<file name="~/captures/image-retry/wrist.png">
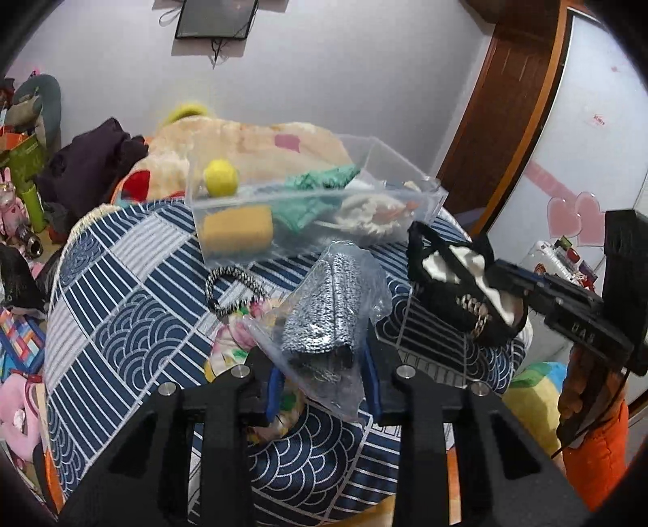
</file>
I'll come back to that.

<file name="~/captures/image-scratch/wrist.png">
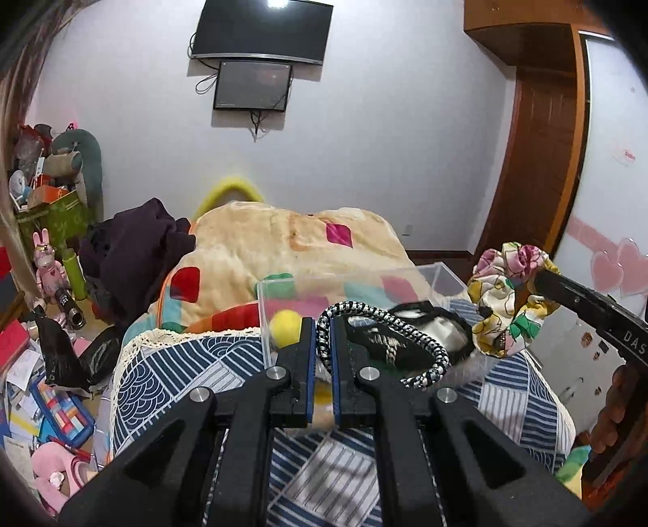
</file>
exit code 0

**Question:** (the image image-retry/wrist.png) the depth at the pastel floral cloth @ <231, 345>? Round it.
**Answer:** 5 inches.

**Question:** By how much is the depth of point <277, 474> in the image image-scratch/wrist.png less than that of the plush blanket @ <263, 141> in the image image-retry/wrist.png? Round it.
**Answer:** 5 inches.

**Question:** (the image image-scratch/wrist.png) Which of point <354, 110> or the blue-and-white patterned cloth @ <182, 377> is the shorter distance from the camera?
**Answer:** The blue-and-white patterned cloth @ <182, 377>.

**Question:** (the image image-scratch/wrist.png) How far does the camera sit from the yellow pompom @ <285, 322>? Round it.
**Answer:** 10 inches.

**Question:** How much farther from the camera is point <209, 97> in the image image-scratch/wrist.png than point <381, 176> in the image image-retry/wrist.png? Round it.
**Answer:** 27 inches.

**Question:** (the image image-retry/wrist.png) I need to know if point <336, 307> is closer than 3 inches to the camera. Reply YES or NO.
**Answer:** NO.

